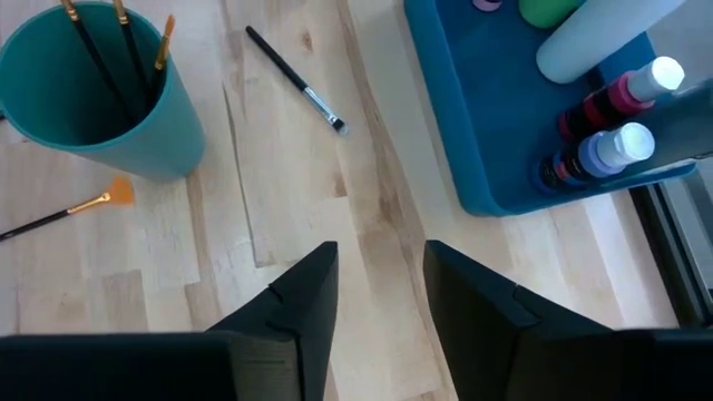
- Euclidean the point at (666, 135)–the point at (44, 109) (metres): 0.40
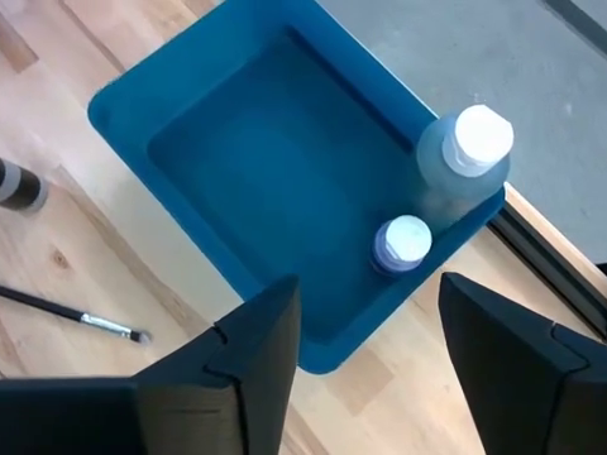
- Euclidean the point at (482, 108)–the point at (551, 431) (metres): 0.16
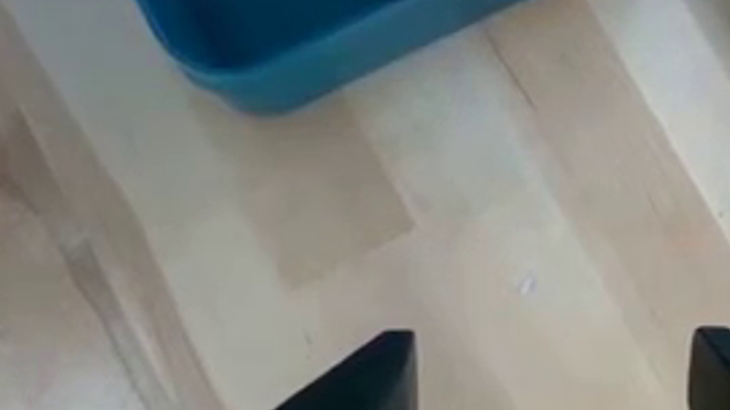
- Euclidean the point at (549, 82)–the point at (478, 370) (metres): 0.10
